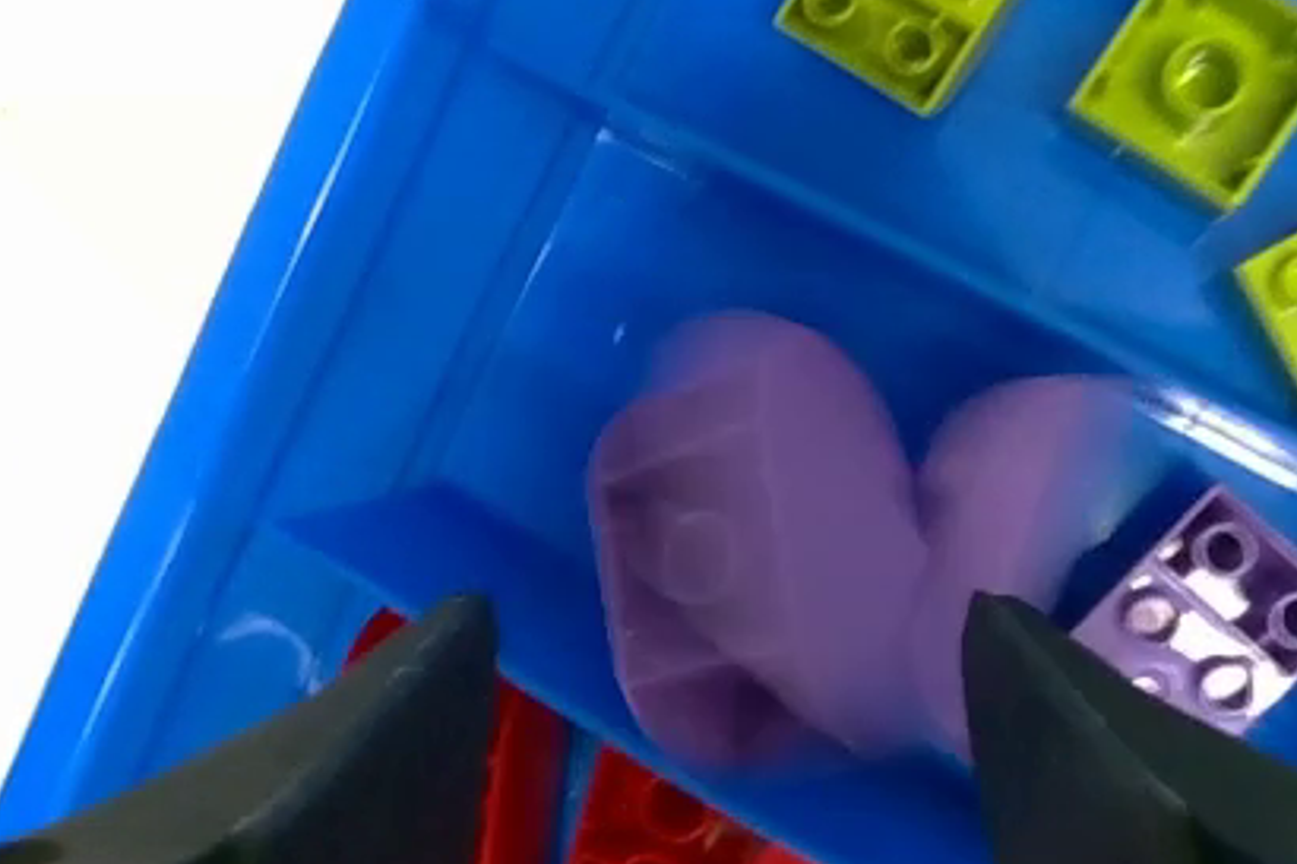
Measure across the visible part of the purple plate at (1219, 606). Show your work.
Real span ≈ 3.1 cm
Opposite edges: (1147, 553), (1288, 689)
Span in pixels = √((1288 − 1147)² + (689 − 553)²) = 196 px
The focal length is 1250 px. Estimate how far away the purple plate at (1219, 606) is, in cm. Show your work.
Depth = focal length × real span ÷ span in pixels = 1250 × 3.1 ÷ 196 = 19.8 cm
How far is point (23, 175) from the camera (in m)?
0.269
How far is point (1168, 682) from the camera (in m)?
0.203
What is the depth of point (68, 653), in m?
0.177
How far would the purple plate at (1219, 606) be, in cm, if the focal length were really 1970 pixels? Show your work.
Depth = focal length × real span ÷ span in pixels = 1970 × 3.1 ÷ 196 = 31.2 cm
